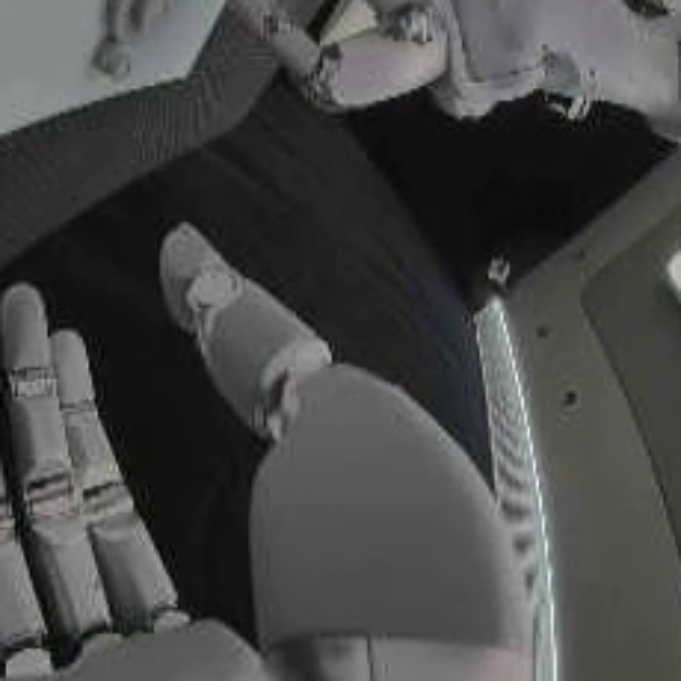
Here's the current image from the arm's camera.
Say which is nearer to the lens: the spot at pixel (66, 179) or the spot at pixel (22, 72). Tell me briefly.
The spot at pixel (22, 72).
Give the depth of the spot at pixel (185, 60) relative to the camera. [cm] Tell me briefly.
Looks like 32.3 centimetres.
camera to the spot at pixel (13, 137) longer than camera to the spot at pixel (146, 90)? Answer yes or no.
no
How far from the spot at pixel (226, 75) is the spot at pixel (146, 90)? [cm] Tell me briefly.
Estimated: 18.8 centimetres.
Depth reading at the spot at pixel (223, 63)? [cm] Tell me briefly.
About 42.9 centimetres from the camera.
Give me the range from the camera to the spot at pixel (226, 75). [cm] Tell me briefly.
About 46.7 centimetres from the camera.
